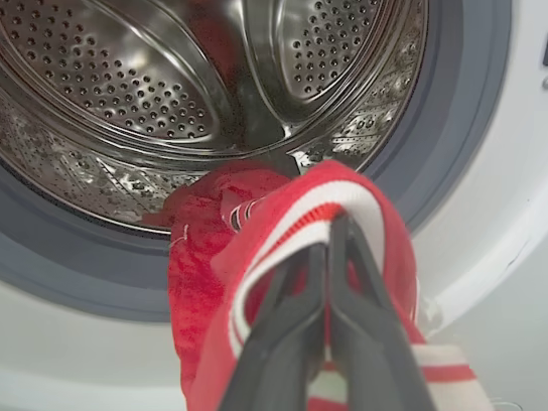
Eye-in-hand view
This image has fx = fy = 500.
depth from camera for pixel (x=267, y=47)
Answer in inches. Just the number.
27.4
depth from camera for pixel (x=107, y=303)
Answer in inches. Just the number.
13.2
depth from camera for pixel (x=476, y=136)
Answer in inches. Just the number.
11.7
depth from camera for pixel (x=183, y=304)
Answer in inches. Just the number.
13.2
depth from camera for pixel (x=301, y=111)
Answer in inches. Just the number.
28.0
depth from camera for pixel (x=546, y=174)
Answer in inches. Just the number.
12.5
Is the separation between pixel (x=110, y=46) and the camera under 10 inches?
no
